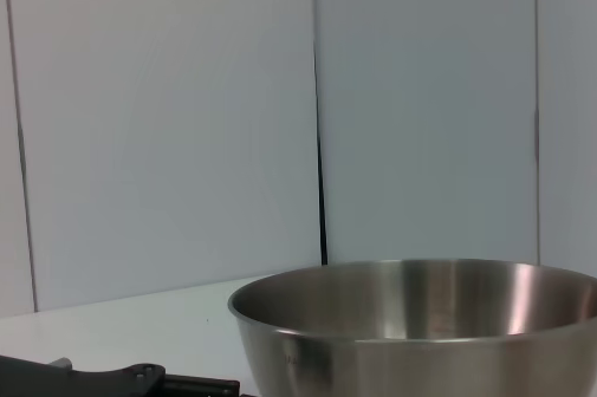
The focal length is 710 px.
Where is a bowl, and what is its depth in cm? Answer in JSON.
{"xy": [415, 370], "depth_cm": 31.2}
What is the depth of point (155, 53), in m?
0.89
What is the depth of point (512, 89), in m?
0.73
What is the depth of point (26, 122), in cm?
80.9
